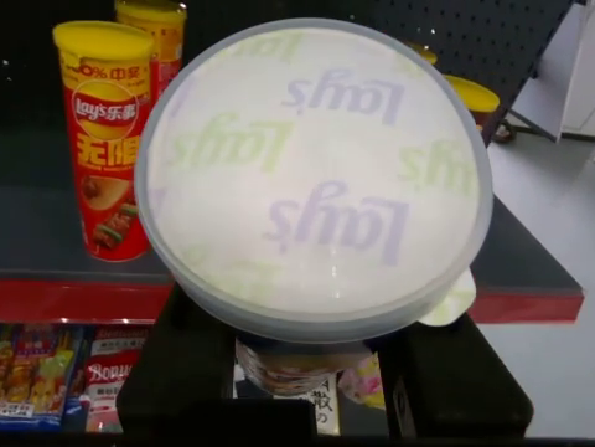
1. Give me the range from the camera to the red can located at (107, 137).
The image puts the red can located at (107, 137) at a depth of 31.1 cm.
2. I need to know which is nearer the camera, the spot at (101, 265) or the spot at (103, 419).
Looking at the spot at (101, 265) and the spot at (103, 419), the camera sits closer to the spot at (101, 265).
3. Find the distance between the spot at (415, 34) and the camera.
The distance from the camera to the spot at (415, 34) comes out to 61.3 cm.
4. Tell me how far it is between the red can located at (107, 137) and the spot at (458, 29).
The red can located at (107, 137) and the spot at (458, 29) are 54.6 cm apart.
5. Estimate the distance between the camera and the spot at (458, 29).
Relative to the camera, the spot at (458, 29) sits at a depth of 62.4 cm.
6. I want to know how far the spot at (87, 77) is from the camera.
The z-distance from the camera to the spot at (87, 77) is 28.2 cm.
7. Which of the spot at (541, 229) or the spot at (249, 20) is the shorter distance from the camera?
Of the spot at (541, 229) and the spot at (249, 20), the lower depth value goes to the spot at (249, 20).
